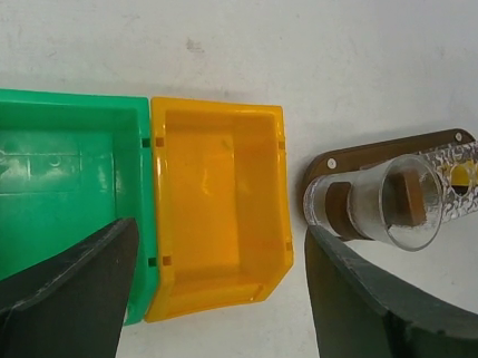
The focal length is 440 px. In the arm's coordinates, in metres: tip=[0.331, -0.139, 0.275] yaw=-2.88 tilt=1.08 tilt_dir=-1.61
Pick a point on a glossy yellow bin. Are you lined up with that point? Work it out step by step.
Glossy yellow bin: at (225, 240)
Going straight down, the gripper lands at: (86, 230)
Offset right in the picture ≈ 0.133 m
Offset up in the picture ≈ -0.009 m
Picture right, in the arm's axes = (cos(yaw), sin(yaw)) = (cos(-2.88), sin(-2.88)) = (-0.966, -0.259)
Picture up, in the arm's axes = (-sin(yaw), cos(yaw)) = (0.259, -0.966)
Move = offset right * picture right + offset up * picture up = 0.133 * (-0.966, -0.259) + (-0.009) * (0.259, -0.966) = (-0.131, -0.026) m
New position = tip + move = (0.331, -0.139) + (-0.131, -0.026) = (0.200, -0.165) m
Length of the move = sqrt((-0.131)^2 + (-0.026)^2) = 0.134 m
Lined up (within 0.02 m)? 0.134 >= 0.02, so no
